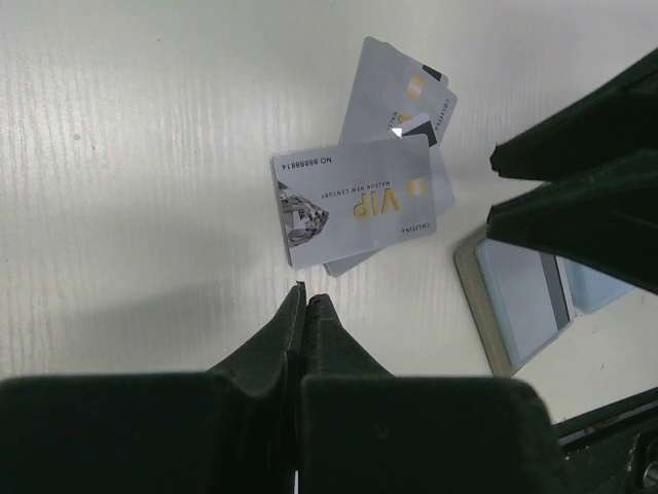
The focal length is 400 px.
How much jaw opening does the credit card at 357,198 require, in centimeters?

5.4

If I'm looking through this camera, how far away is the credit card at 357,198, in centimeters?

20.2

